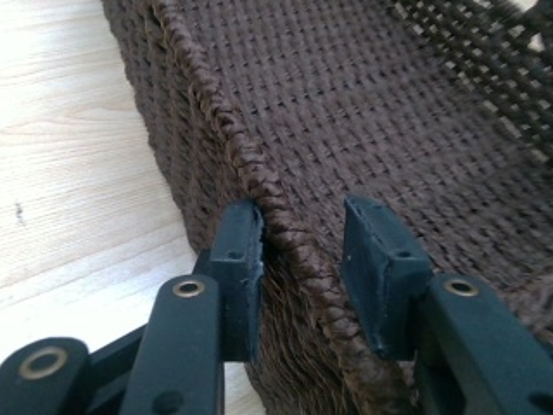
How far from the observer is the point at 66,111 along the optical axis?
247 mm

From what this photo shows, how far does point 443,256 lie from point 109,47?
27.8cm

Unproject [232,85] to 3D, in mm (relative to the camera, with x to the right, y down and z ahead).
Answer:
(-31, -85, 260)

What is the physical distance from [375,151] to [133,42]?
0.16 metres

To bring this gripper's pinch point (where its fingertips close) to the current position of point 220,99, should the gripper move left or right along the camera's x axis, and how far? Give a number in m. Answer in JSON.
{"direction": "left", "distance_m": 0.024}

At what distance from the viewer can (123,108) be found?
257mm

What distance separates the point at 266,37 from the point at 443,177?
0.17m

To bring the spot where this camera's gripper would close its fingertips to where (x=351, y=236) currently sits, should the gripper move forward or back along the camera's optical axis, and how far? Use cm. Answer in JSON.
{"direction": "back", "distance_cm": 1.8}

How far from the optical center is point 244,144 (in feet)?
0.35

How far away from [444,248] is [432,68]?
15.7cm

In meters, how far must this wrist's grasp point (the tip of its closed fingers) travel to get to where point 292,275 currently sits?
0.02

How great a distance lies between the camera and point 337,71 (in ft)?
0.93

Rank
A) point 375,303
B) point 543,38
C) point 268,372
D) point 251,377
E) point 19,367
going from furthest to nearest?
point 543,38 > point 251,377 > point 268,372 > point 375,303 > point 19,367

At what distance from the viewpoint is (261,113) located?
0.822 ft

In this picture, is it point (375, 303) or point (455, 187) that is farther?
point (455, 187)

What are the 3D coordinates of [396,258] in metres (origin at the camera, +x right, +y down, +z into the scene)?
(0.023, 0.010, 0.074)

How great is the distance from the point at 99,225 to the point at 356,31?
0.25 meters

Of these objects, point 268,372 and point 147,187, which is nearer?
point 268,372

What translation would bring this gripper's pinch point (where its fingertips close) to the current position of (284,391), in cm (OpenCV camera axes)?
(-0.3, 5.8, 2.0)

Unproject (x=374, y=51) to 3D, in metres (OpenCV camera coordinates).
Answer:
(0.077, -0.124, 0.300)

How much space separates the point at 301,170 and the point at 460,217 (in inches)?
4.02

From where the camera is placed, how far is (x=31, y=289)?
0.614ft

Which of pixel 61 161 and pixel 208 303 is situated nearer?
pixel 208 303

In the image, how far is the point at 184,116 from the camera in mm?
161

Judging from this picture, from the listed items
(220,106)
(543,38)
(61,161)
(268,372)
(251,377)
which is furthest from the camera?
(543,38)

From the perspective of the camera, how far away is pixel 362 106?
0.27 m

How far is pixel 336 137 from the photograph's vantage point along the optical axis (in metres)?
0.25
